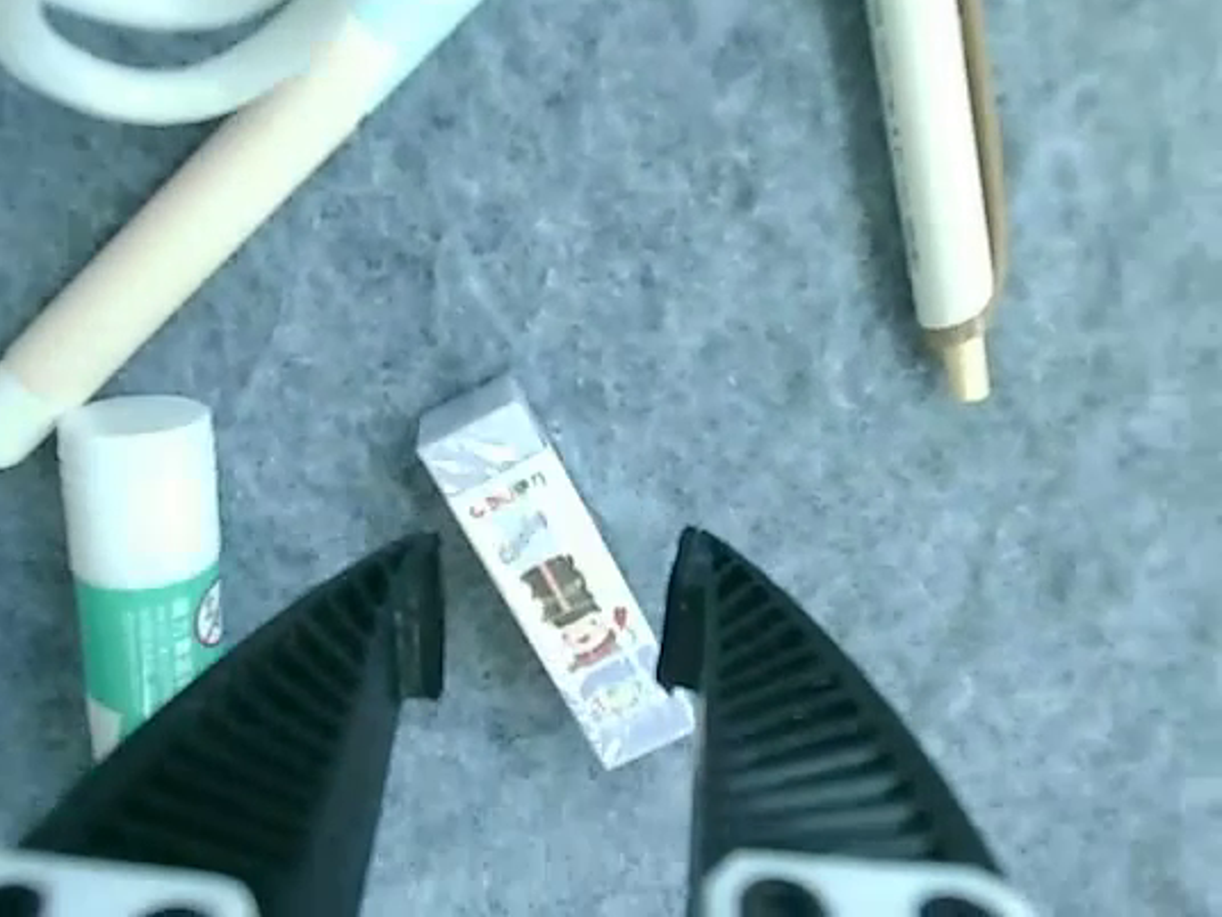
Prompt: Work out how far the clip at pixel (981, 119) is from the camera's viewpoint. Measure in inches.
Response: 6in

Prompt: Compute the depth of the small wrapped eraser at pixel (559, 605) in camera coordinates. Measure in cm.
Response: 15cm

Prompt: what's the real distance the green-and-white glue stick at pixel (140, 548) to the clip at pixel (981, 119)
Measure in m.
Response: 0.13m

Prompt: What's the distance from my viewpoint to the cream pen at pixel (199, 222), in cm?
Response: 13cm

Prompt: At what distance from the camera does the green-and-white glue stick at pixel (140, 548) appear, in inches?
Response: 5in

